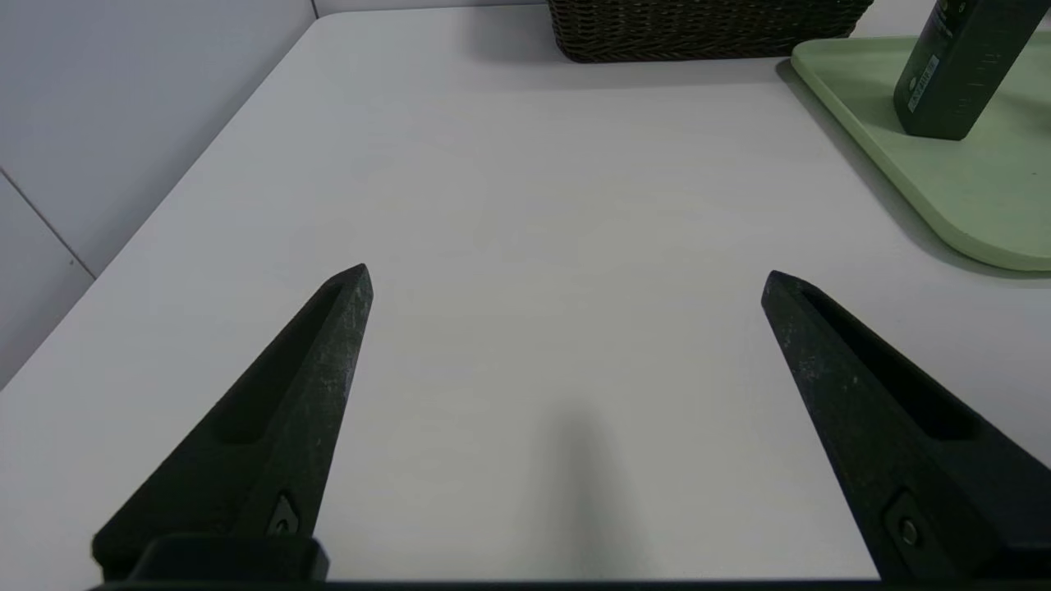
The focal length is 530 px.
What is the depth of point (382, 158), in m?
0.350
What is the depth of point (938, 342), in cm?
21.9
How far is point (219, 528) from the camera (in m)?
0.062
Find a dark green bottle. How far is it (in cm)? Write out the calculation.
Position in the image: (952, 69)
Endpoints: (923, 31), (1001, 82)
Size in the image = √((1001 - 923)² + (82 - 31)²) = 93 px
True size ≈ 5.4 cm
Depth = focal length × true size / size in the image = 530 × 5.4 / 93 = 30.8 cm
